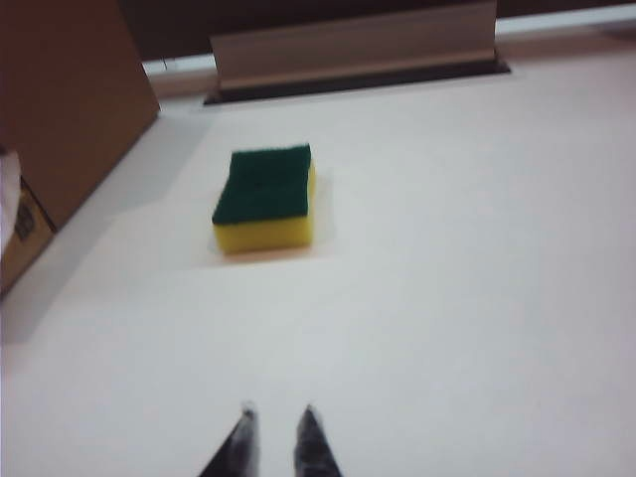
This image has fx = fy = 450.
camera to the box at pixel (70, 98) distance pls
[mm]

407

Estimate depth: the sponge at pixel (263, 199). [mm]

336

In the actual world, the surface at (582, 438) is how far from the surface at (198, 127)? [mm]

467

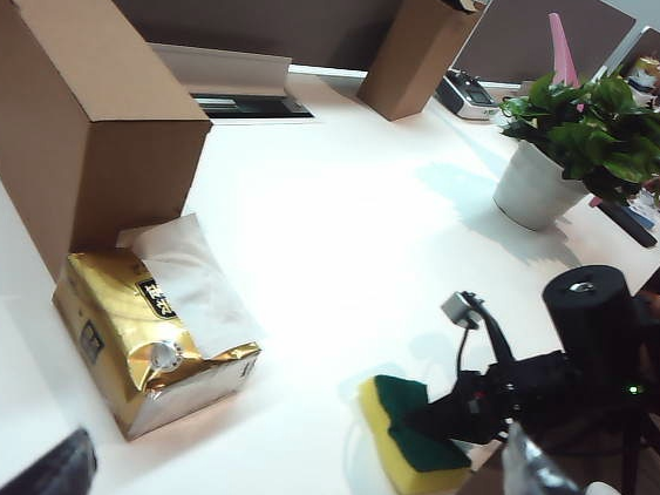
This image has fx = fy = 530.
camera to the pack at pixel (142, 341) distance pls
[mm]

380

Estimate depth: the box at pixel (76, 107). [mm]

360

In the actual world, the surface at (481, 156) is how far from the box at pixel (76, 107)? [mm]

955

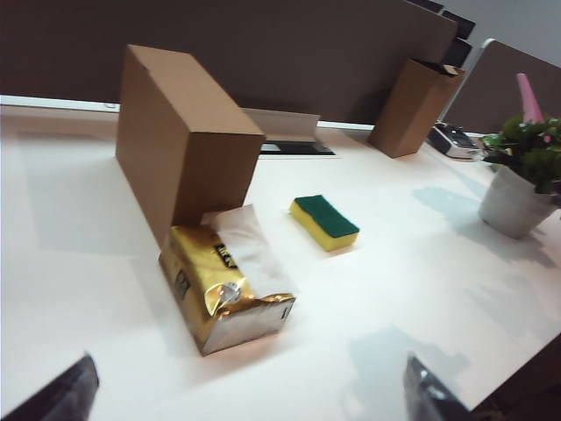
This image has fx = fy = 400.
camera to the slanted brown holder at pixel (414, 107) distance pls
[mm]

1026

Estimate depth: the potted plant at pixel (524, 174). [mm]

846

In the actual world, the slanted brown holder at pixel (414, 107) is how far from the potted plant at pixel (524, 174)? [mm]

315

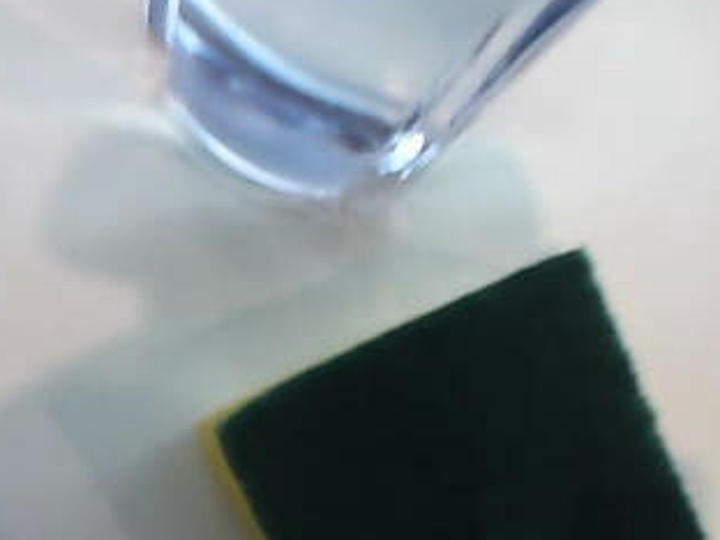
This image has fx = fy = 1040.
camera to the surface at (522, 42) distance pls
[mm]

210

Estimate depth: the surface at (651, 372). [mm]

207

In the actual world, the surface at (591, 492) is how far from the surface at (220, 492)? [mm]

64

